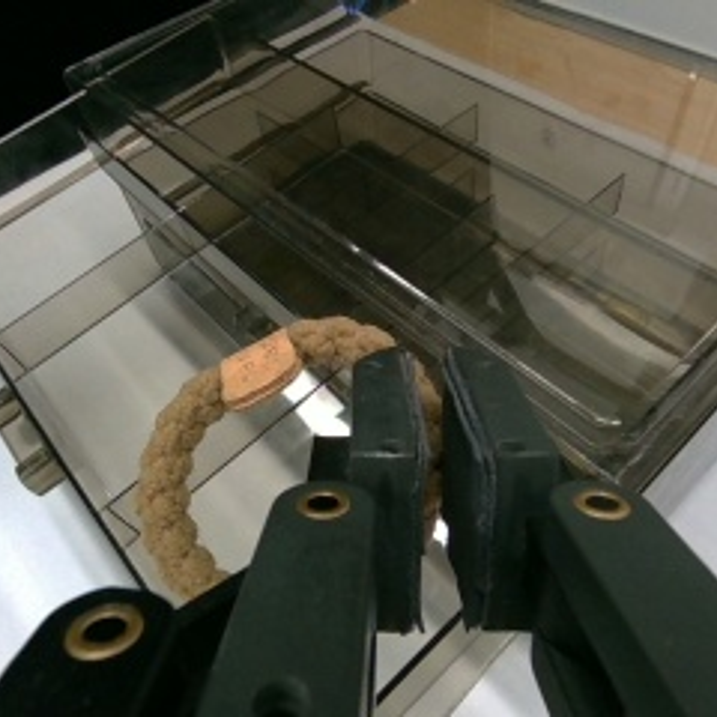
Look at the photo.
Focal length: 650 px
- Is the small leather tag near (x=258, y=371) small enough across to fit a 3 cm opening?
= yes
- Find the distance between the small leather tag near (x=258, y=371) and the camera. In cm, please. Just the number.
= 10
